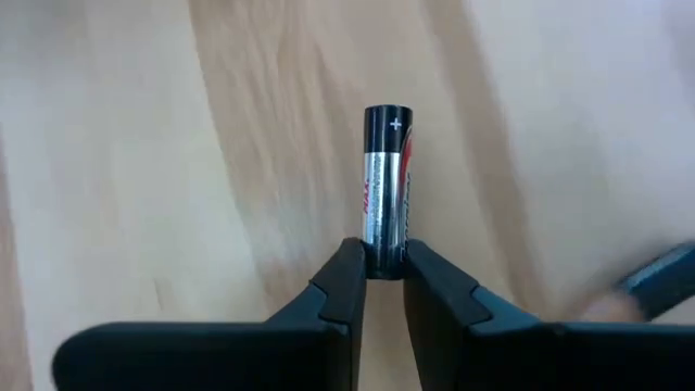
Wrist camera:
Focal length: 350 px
Please estimate how far the spot at pixel (516, 129) lies from the spot at pixel (192, 64). In millimetres, please. Answer in JSON.
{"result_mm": 127}

Please tell me the depth of the silvery battery at pixel (388, 186) as seen from the camera. In millimetres, please. Answer in JSON.
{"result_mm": 99}

Say the depth of the spot at pixel (192, 64). In millimetres, please. Answer in JSON.
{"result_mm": 139}

What depth does the camera see the spot at pixel (117, 27) at in millimetres? Answer in JSON.
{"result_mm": 143}

Could you estimate how far the spot at pixel (422, 193) is from the camera in millimetres? Answer in JSON.
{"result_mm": 128}

The silvery battery at pixel (388, 186) from the spot at pixel (422, 193), distance in millimetres? Answer in JSON.
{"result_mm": 32}

How far does the spot at pixel (516, 129) lie from the point of view of this shot in millimetres? Answer in JSON.
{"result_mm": 128}

